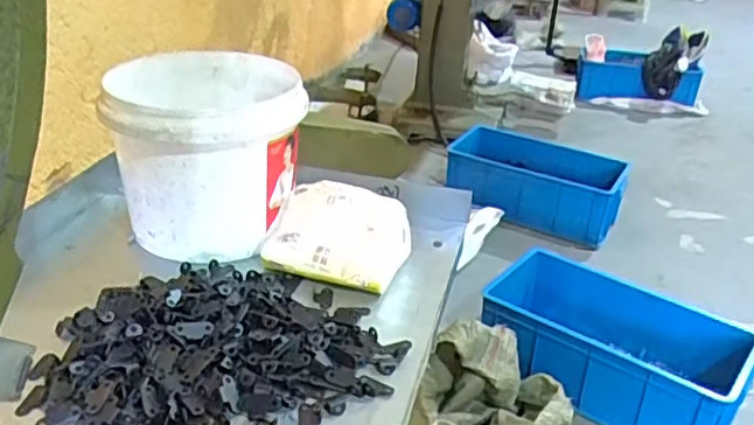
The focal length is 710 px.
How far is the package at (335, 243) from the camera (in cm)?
64.9
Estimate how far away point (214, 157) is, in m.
0.625
